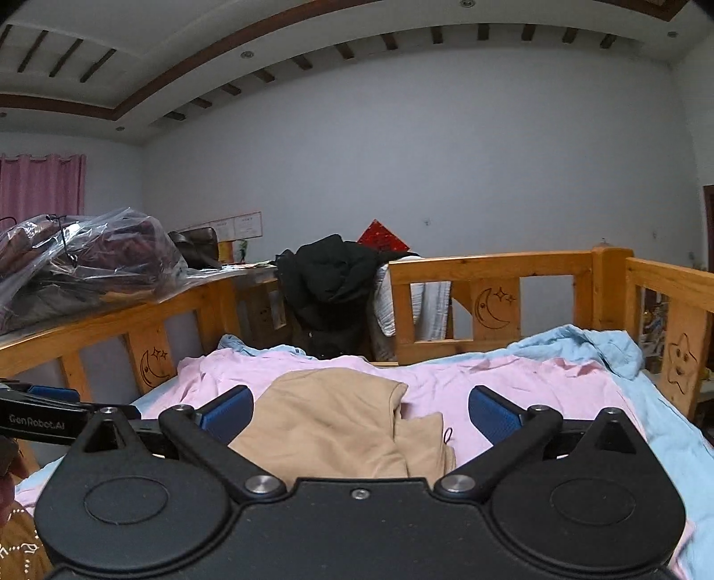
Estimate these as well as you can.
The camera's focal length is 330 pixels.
Is the light blue sheet at pixel [625, 347] nearer to the point the photo was taken from than the spot at [500, 248]? True or false?
Answer:
True
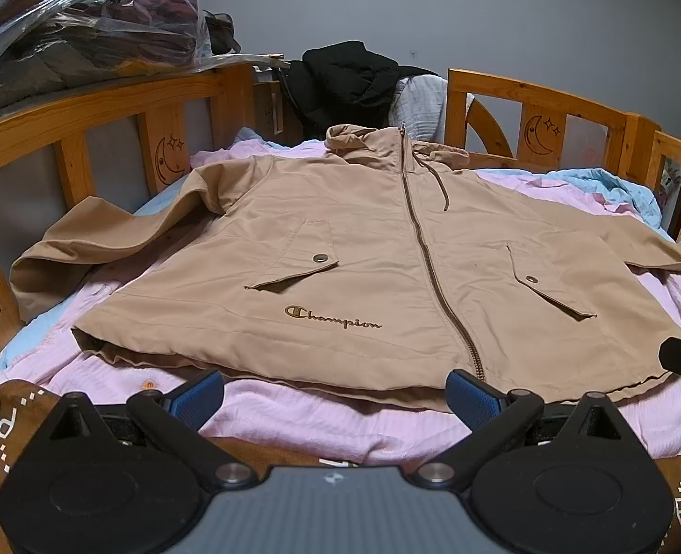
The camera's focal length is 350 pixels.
Is the spot at [566, 285] nearer to the point the photo was taken from than the spot at [120, 328]? True or false?
Answer:
False
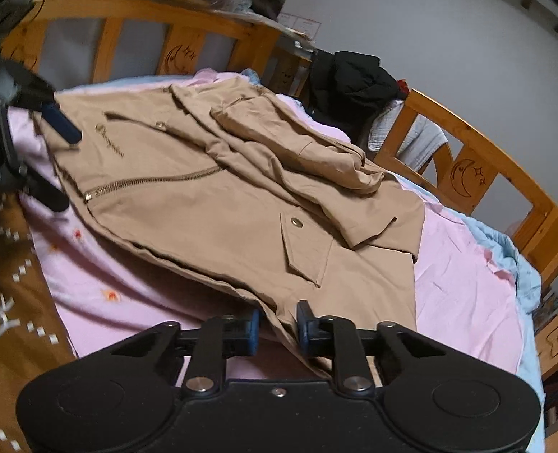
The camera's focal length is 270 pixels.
Is the spot at [53, 275] nearer to the point the photo was taken from than the spot at [384, 271]? True or false?
Answer:
True
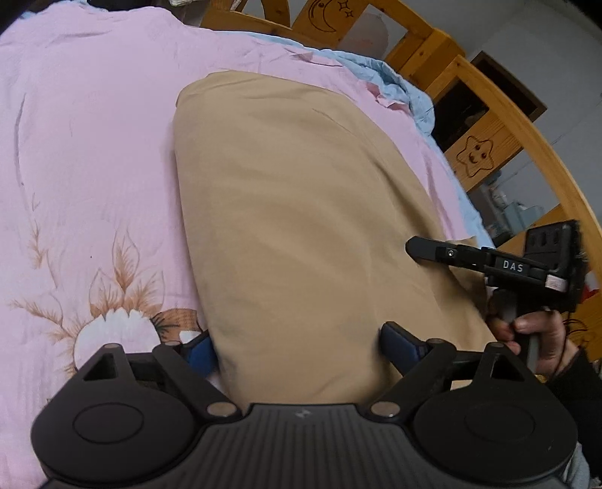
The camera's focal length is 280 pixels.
Is the blue sheet at pixel [395, 79] nearer to the point the photo was taken from than the pink bedspread at pixel [87, 143]? True or false?
Answer:
False
